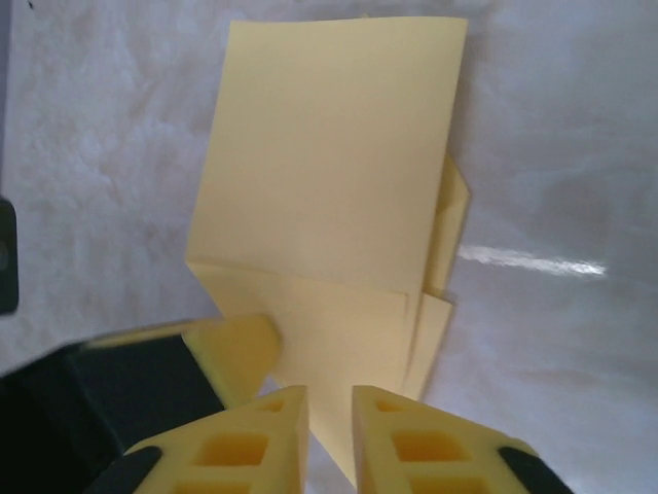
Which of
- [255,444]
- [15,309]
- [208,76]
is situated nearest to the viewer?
[255,444]

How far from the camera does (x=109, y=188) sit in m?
0.31

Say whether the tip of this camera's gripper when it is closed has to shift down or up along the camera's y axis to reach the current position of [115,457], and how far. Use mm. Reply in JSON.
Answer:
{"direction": "down", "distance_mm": 23}

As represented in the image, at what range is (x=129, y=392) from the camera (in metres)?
0.12

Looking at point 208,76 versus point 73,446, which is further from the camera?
point 208,76

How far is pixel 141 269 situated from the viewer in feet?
0.92

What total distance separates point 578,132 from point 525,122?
17mm

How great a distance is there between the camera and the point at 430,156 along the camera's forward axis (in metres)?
0.15

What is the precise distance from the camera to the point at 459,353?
149mm

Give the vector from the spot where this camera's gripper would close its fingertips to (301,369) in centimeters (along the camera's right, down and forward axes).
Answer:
(-1.3, 1.7, 8.6)

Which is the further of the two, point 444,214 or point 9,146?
point 9,146

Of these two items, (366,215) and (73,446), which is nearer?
(73,446)

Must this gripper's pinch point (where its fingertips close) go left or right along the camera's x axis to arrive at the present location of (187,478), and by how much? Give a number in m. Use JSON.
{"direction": "left", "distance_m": 0.021}

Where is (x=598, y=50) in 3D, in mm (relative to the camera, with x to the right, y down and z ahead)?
(85, -63, 126)

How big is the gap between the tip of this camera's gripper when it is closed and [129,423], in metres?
0.06

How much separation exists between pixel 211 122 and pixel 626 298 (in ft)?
0.71

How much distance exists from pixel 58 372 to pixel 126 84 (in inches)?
10.01

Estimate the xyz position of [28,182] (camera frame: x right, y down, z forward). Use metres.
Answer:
(-0.316, -0.072, 0.420)

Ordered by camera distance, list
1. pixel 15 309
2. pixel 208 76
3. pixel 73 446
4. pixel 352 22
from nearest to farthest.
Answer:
1. pixel 73 446
2. pixel 15 309
3. pixel 352 22
4. pixel 208 76

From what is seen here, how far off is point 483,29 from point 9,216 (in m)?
0.18

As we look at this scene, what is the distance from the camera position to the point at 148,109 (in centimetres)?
28.2

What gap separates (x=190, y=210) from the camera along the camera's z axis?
0.25m

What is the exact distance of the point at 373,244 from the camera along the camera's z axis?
0.529ft

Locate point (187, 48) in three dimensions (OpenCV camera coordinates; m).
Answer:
(-0.090, -0.129, 0.256)

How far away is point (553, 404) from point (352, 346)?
0.244 ft

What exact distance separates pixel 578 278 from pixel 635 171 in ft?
0.12

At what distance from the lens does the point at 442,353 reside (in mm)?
153
